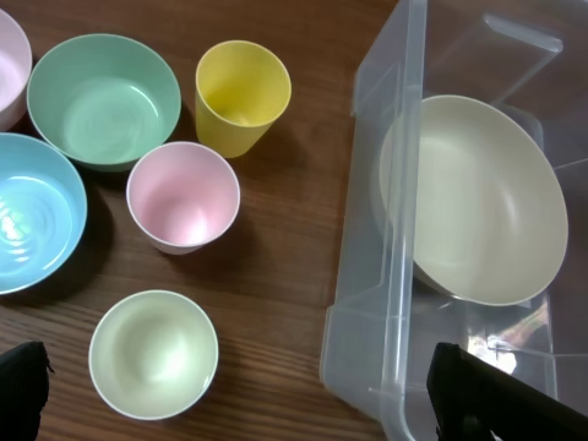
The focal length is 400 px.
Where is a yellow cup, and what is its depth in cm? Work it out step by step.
Pixel: (244, 85)
Edge pixels: (243, 41), (243, 153)
Apparent size = 153 − 41 = 112 px
True size ≈ 9.2 cm
Distance from the camera = focal length × true size ÷ apparent size = 400 × 9.2 ÷ 112 = 32.9 cm
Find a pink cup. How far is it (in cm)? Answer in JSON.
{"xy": [184, 185], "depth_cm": 33.3}
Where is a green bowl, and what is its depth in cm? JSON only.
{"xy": [102, 87], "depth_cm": 36.6}
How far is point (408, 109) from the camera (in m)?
0.28
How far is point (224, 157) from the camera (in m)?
0.37
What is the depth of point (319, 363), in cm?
34.4
